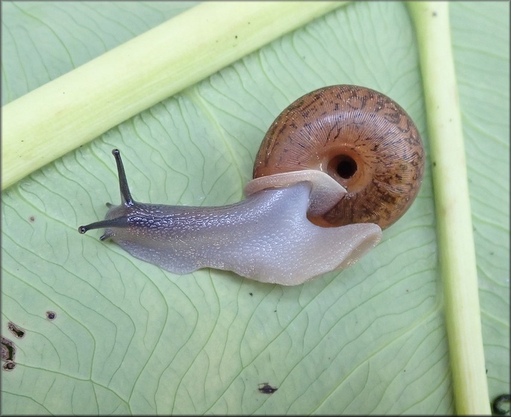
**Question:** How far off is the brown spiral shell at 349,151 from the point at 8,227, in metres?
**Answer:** 0.031 metres

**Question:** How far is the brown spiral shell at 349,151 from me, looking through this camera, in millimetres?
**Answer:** 67 millimetres

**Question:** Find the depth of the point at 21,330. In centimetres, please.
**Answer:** 6.4 centimetres

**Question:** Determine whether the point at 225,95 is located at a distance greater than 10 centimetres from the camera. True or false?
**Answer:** false

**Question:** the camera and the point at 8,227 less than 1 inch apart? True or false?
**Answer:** false

